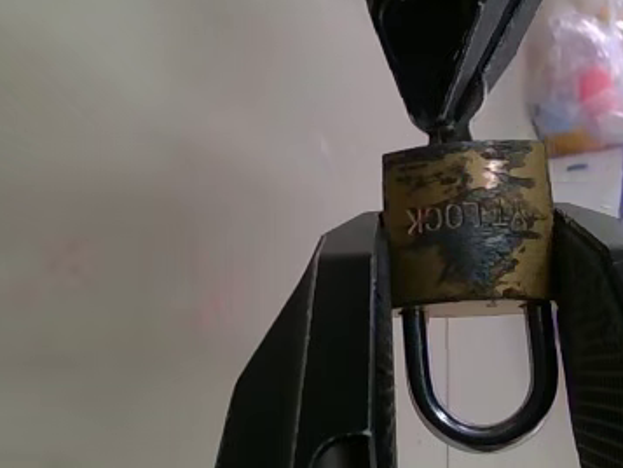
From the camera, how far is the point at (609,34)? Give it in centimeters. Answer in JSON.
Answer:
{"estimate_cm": 51.2}
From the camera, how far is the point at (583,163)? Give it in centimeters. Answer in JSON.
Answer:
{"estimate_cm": 46.6}
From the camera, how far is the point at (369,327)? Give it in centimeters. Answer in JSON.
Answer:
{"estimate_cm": 6.9}
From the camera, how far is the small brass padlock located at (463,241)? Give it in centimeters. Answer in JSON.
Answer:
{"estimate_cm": 9.0}
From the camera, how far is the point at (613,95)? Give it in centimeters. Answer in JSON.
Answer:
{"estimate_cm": 48.4}
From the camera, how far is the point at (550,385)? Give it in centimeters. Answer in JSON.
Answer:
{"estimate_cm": 8.5}
